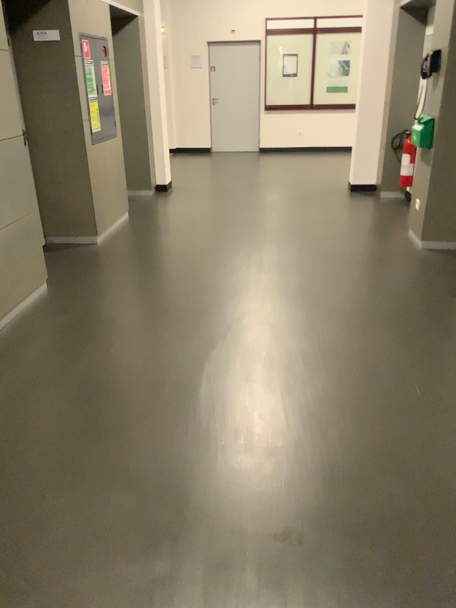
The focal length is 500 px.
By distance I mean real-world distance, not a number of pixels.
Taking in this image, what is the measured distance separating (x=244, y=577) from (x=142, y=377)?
125cm

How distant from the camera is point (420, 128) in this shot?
4422mm

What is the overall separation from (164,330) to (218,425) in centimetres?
99

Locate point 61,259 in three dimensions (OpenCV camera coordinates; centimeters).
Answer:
(-144, -34, 439)

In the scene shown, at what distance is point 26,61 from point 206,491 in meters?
3.83

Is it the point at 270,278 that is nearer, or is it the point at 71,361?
the point at 71,361

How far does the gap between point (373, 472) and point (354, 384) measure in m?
0.62

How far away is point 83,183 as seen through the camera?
14.7ft

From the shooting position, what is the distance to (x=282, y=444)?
2123mm

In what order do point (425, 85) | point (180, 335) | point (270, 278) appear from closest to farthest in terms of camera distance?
point (180, 335) → point (270, 278) → point (425, 85)

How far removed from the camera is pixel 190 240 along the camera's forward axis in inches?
187

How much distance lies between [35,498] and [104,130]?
3.83 m

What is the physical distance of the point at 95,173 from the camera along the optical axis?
461 cm

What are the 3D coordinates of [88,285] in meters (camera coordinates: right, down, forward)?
(-1.05, -0.09, 3.79)

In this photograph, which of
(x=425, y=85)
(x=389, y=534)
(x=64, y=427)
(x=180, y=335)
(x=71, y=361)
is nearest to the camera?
(x=389, y=534)

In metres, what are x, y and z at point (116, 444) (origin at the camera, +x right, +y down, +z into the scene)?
(-0.47, 0.62, 2.14)

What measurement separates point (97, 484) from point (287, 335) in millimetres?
1464

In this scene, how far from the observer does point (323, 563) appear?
160 cm

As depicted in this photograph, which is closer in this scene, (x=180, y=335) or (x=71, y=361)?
(x=71, y=361)

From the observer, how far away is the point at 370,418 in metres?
2.28

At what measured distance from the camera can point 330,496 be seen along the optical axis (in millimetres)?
1855

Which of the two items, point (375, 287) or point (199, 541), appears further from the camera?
point (375, 287)

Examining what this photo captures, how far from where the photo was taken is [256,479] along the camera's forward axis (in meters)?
1.93
